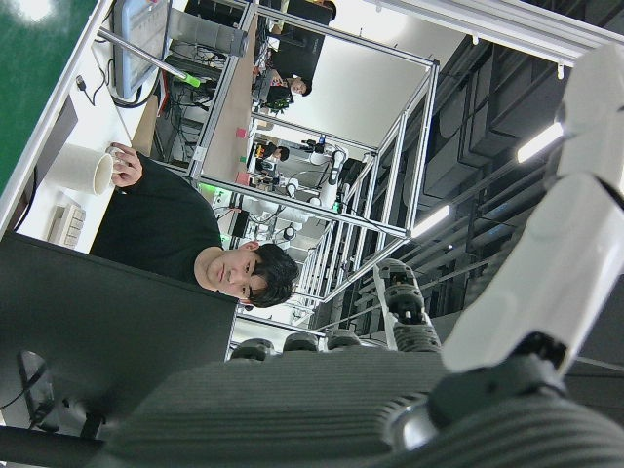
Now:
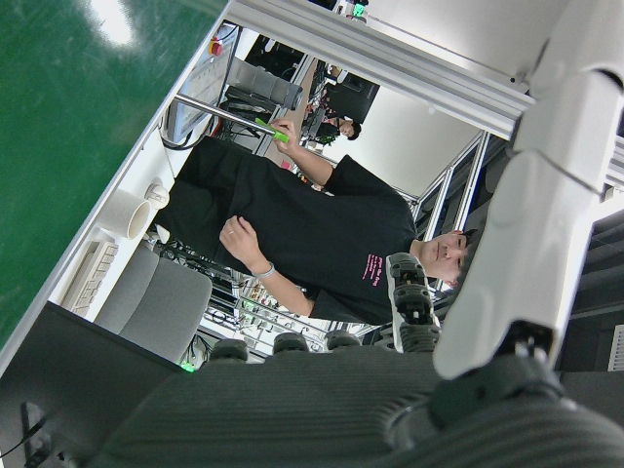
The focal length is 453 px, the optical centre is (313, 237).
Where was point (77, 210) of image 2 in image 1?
[50, 68]
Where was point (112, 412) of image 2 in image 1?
[111, 341]
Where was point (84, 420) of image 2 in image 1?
[84, 357]
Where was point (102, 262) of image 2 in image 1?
[72, 227]
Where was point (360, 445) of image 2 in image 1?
on the gripper
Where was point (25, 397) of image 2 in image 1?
[19, 346]
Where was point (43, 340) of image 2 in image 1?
[28, 278]
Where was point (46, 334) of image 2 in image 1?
[30, 271]
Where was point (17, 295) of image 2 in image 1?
[5, 149]
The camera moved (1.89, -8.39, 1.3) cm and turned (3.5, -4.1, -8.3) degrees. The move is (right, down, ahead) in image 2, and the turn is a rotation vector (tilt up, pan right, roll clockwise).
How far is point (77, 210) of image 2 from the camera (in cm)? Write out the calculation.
In image 1: (50, 68)
Lens distortion: small
Corrected for the turn = (50, 68) rotated by (-3.5, 4.1, 8.3) degrees = (120, 73)
Disparity in y = 73 - 210 = -137 px
Pixels from centre = 73 - 237 = -164 px
Depth = (focal length * move down - pixels from centre * move ahead) / disparity = (453 * (-8.39) - (-164) * 1.3) / (-137) = (-3800.67 - (-213.2)) / (-137) = -3587.47 / (-137) = 26.2 cm
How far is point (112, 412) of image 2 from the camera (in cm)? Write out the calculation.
In image 1: (111, 341)
Lens distortion: small
Corrected for the turn = (111, 341) rotated by (-3.5, 4.1, 8.3) degrees = (132, 339)
Disparity in y = 339 - 412 = -73 px
Pixels from centre = 339 - 237 = 102 px
Depth = (focal length * move down - pixels from centre * move ahead) / disparity = (453 * (-8.39) - 102 * 1.3) / (-73) = (-3800.67 - 132.6) / (-73) = -3933.27 / (-73) = 53.9 cm
